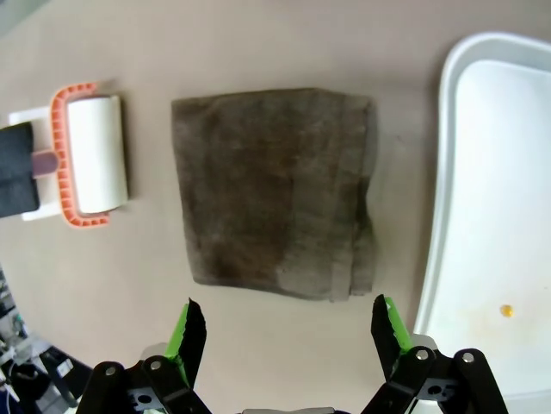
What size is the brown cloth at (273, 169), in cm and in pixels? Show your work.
Actual size ≈ 16.3 cm
Opposite edges: (273, 90), (273, 291)
Size in pixels = 291 - 90 = 201 px
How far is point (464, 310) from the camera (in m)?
0.227
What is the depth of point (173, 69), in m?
0.249
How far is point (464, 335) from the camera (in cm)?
23.3
